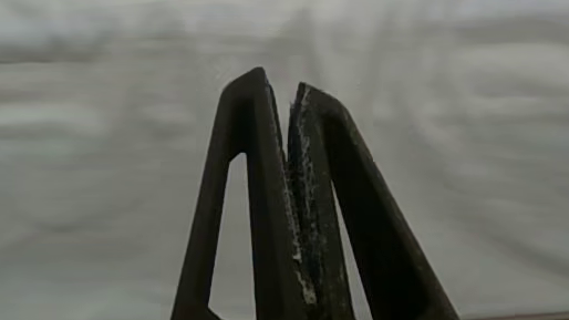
need distance pixel (505, 172) to pixel (81, 115)
A: 12.4 cm
B: 23.6 cm
B
how far apart pixel (85, 270) and pixel (558, 247)
A: 6.5 cm
B: 29.1 cm
C: 13.7 cm
B
Which is nearest the camera out of pixel (104, 28) and pixel (495, 175)?
A: pixel (104, 28)
B: pixel (495, 175)
A
Pixel (505, 172) is less than 89 cm from camera, true?
A: Yes
B: No
A
Give me the depth of pixel (556, 28).
A: 37.1 cm
B: 18.2 cm
C: 8.9 cm
A
What's the camera depth reading for pixel (558, 247)?
A: 21.8 cm
B: 95.4 cm
C: 45.6 cm
D: 10.4 cm
C
